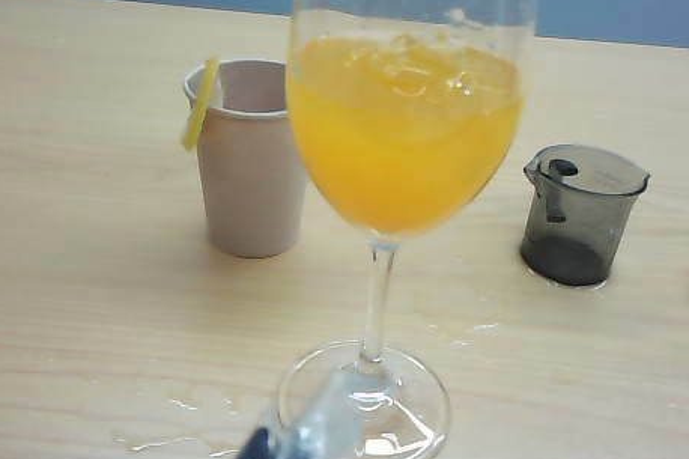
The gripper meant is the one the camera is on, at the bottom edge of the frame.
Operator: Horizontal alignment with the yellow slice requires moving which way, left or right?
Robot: Left.
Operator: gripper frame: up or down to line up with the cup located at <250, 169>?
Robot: Down.
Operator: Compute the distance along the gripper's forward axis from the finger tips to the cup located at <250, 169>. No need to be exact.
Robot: About 0.24 m.
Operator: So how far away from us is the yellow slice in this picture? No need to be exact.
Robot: About 0.32 m.
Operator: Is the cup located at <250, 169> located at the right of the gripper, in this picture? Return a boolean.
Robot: False
